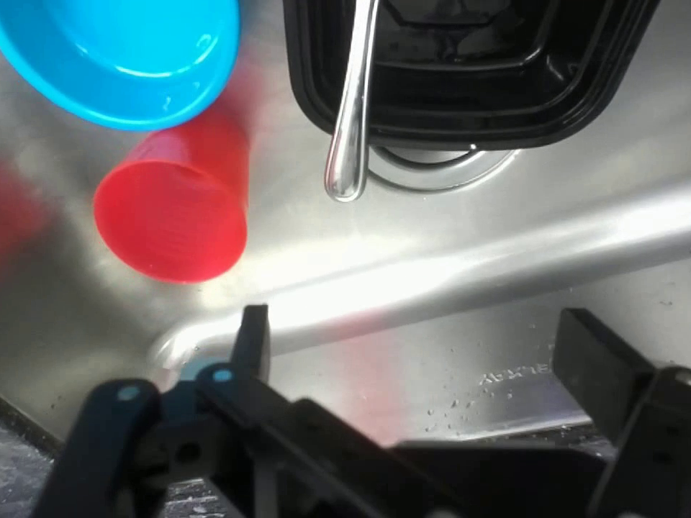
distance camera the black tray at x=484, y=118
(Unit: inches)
10.1 in.
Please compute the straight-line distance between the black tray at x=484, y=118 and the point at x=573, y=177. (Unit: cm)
About 9.9 cm, straight-line.
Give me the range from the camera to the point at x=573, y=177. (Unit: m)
It's about 0.325 m away.
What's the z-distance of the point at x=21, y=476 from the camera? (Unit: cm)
31.5 cm from the camera.
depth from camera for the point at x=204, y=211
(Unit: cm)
It's about 26.7 cm away.
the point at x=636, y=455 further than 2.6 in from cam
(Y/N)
Y.
